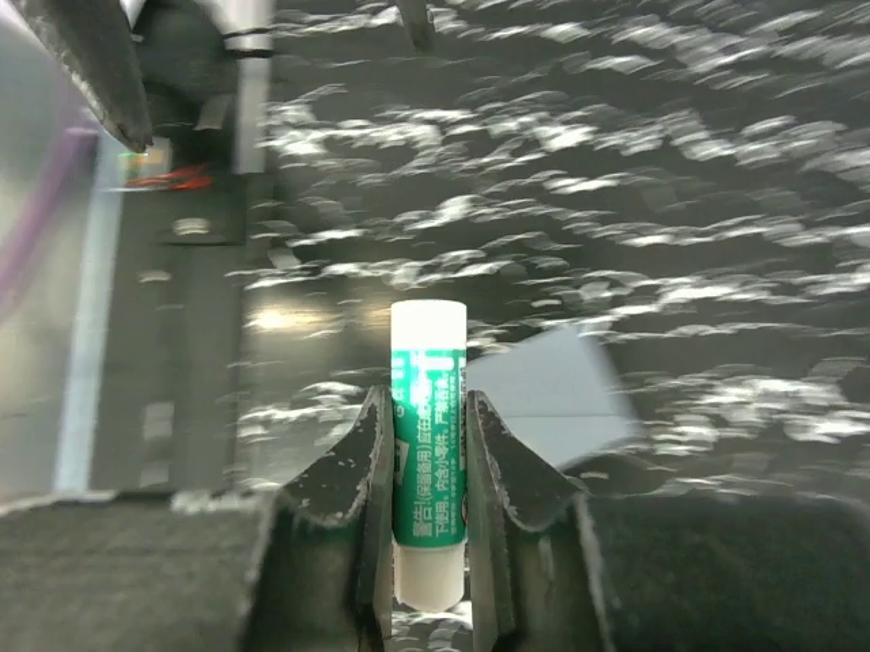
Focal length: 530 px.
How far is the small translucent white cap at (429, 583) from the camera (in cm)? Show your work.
Real span ≈ 1.4 cm
Edge pixels: (429, 549), (429, 611)
Apparent span = 611 - 549 = 62 px
Distance from the camera = focal length * real span / apparent span = 530 * 1.4 / 62 = 12.0 cm
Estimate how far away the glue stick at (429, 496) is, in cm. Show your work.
Real span ≈ 7.3 cm
Edge pixels: (428, 300), (430, 611)
Apparent span = sqrt((430 - 428)^2 + (611 - 300)^2) = 311 px
Distance from the camera = focal length * real span / apparent span = 530 * 7.3 / 311 = 12.4 cm
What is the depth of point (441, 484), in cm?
12.5
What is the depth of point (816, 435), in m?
0.47
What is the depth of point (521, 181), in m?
0.51
